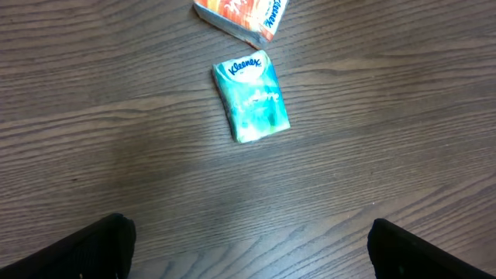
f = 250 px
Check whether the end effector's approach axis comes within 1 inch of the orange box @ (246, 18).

No

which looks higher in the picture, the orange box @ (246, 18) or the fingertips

The orange box @ (246, 18)

